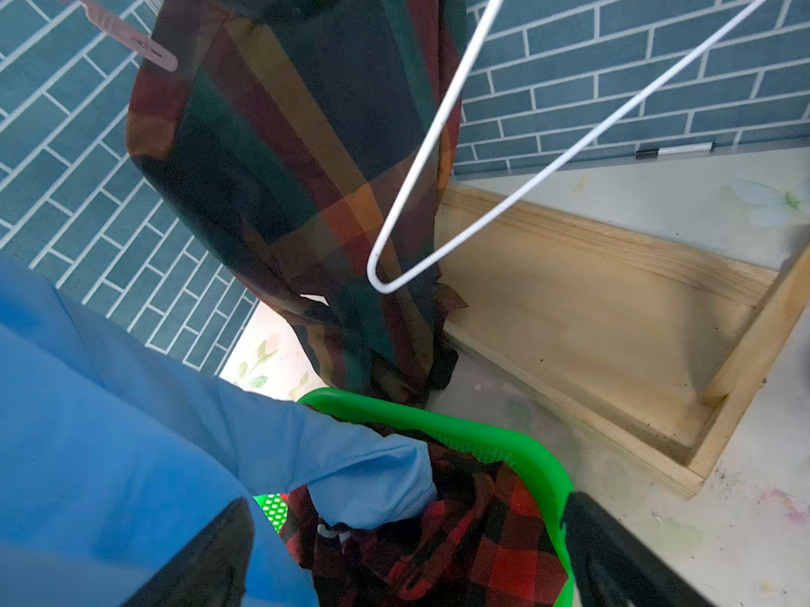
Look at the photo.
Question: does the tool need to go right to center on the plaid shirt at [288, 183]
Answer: No

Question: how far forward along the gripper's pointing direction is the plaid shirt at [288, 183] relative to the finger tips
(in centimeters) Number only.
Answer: 34.3

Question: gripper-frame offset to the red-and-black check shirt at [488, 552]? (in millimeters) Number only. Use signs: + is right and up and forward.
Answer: [76, -221, 120]

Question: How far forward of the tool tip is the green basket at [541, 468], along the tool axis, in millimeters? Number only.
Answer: 170

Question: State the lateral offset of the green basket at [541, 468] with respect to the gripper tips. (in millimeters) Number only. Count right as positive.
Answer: 133

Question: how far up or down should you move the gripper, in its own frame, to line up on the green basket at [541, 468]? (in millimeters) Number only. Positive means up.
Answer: -182

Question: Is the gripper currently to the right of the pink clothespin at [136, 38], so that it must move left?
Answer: Yes

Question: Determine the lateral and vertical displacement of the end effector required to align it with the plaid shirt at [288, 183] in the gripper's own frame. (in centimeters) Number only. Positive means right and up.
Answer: [-13.0, 3.9]

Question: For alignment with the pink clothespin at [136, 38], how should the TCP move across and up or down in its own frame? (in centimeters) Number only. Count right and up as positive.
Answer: [-21.4, 15.0]

